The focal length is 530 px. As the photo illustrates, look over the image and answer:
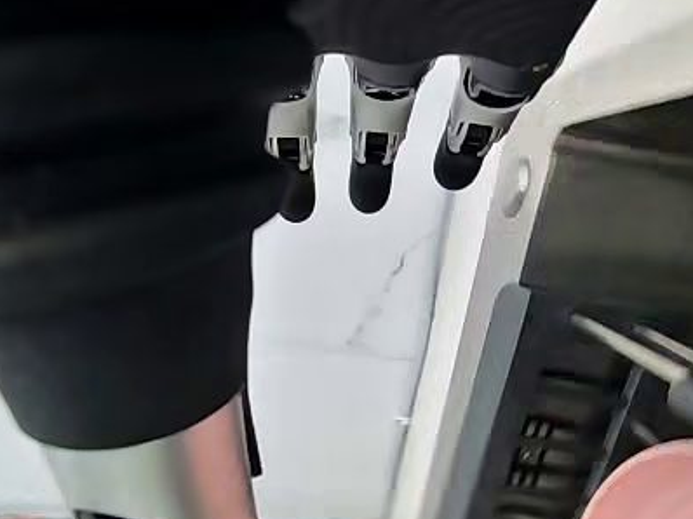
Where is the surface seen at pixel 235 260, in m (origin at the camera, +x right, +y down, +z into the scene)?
(-0.013, 0.000, 0.063)

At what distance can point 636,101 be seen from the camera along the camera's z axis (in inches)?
7.59

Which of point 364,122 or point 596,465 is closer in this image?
point 364,122

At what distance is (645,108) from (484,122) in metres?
0.082

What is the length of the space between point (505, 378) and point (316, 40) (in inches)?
9.09

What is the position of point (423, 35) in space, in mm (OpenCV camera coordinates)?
(11, -32, 81)

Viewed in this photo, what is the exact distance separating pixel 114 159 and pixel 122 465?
39 millimetres

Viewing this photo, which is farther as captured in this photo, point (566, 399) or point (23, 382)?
point (566, 399)

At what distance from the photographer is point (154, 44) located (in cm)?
4.9

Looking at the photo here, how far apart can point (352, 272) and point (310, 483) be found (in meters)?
0.202

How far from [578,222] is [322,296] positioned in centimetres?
24.5

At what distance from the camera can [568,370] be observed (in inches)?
10.60

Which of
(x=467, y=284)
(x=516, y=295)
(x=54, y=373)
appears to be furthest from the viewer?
(x=467, y=284)

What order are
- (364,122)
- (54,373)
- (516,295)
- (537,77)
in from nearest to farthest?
1. (54,373)
2. (537,77)
3. (364,122)
4. (516,295)

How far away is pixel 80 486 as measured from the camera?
0.214 ft

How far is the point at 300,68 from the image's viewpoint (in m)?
0.063

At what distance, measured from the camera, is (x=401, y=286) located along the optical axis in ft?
1.496

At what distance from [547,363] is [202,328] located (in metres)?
0.241

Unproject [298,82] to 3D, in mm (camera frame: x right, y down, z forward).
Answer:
(-6, -21, 64)

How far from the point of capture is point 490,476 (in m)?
0.280

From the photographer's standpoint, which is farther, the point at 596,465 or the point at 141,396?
the point at 596,465

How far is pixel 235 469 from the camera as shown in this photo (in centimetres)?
7.3

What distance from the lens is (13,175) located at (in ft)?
0.159
